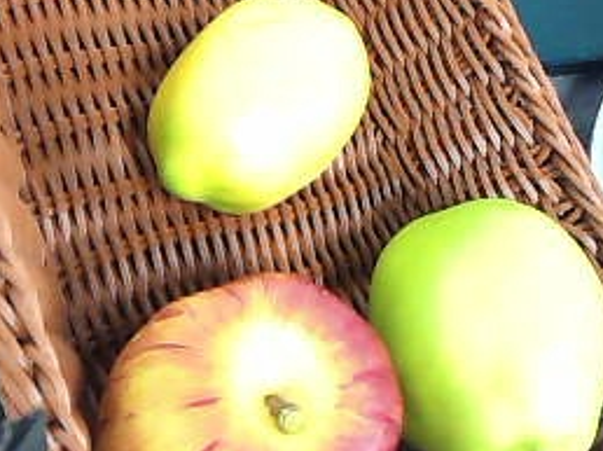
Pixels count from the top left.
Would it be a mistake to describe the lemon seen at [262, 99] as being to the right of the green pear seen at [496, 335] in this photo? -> yes
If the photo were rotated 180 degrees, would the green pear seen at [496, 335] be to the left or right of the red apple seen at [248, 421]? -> left
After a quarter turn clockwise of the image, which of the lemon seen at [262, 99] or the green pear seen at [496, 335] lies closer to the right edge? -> the lemon
